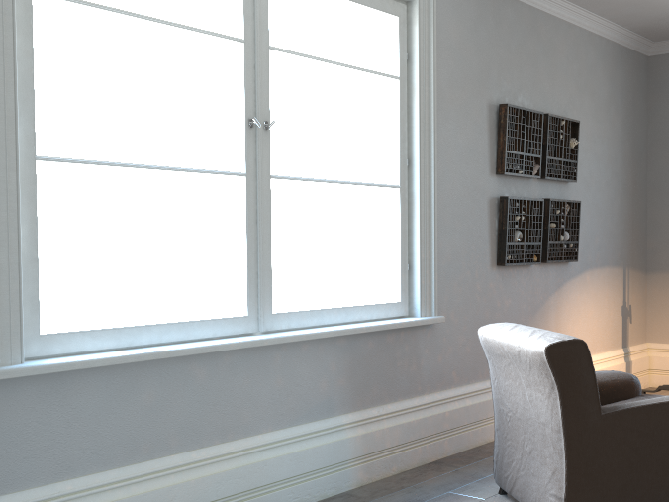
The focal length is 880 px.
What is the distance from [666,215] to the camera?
7.08 metres

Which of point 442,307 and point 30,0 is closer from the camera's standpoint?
point 30,0

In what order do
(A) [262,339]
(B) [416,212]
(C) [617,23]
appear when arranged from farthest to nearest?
(C) [617,23] > (B) [416,212] > (A) [262,339]

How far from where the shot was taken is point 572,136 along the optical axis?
602cm

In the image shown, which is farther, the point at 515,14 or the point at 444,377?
the point at 515,14

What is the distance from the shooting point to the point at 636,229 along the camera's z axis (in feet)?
23.0

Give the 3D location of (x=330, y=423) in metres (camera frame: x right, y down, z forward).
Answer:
(-0.02, 0.80, 4.04)

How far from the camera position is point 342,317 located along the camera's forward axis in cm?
421

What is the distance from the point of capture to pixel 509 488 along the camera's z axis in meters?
3.86

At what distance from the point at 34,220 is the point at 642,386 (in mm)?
5470

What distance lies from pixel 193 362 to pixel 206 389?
0.13 metres

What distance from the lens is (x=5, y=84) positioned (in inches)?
110

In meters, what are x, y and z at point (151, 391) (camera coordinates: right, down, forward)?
(-0.69, 0.53, 3.26)

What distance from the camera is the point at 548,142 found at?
567 cm

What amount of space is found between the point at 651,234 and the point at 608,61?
149 centimetres

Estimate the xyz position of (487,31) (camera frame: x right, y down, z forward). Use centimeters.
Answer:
(89, -128, 520)

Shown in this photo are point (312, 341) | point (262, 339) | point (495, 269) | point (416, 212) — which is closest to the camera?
point (262, 339)

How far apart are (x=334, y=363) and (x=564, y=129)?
2.64 meters

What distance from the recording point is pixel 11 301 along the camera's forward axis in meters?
2.80

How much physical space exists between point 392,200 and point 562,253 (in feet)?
5.45

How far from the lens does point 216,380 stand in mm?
3515

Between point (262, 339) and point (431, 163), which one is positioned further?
point (431, 163)

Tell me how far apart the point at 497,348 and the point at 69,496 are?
6.19 feet
